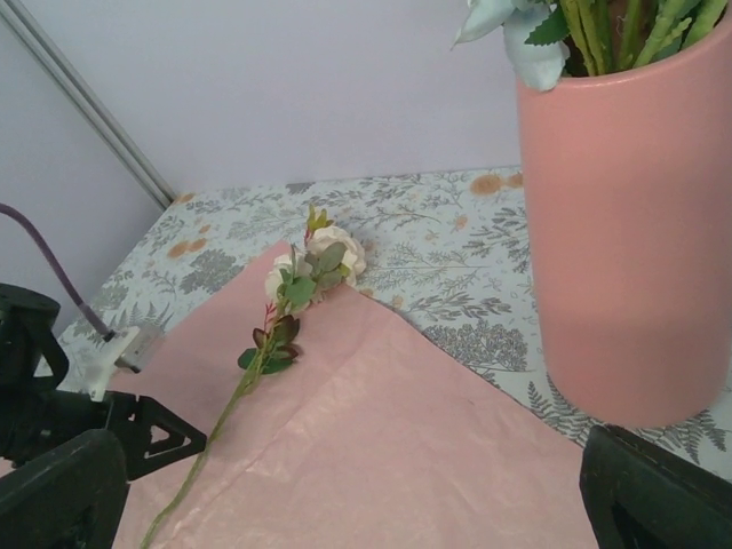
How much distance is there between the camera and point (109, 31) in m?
0.69

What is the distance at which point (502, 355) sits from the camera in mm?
447

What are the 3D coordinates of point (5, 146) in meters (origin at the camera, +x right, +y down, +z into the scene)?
(-0.540, -0.191, 0.709)

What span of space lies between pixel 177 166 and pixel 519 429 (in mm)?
740

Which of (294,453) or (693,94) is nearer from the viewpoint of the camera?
(693,94)

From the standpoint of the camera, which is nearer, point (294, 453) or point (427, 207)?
point (294, 453)

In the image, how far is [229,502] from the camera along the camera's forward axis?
44.1cm

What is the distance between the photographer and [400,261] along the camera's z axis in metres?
0.58

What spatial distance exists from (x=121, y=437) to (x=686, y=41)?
1.423 feet

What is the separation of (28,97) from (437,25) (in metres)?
0.63

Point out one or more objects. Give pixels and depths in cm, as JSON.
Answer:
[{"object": "vase", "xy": [628, 229], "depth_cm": 23.9}]

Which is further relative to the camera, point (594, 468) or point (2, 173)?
point (2, 173)

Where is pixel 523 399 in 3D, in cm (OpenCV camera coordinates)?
(13.1, 10.4, 41.2)

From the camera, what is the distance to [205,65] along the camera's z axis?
0.68 metres

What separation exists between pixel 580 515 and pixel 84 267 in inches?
31.72

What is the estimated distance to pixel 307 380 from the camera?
504 millimetres

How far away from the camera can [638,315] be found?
10.92 inches

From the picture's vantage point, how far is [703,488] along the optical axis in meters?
0.07
